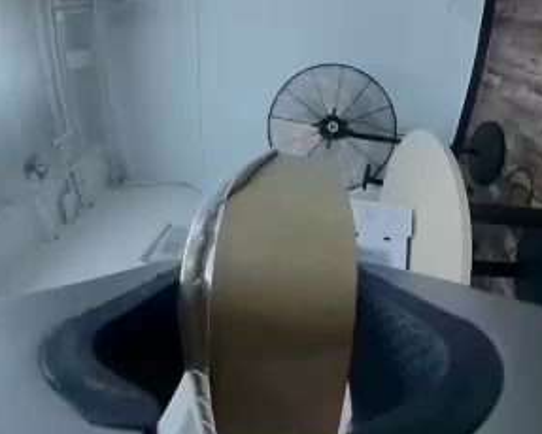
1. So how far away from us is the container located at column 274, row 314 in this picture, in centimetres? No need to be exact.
8 centimetres
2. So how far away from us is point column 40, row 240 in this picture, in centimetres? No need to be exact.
198 centimetres
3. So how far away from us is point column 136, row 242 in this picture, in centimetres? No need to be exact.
215 centimetres
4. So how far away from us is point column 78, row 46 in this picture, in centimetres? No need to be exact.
184 centimetres
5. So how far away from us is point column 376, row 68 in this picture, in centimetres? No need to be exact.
173 centimetres
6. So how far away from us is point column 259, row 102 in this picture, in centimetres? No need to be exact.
206 centimetres
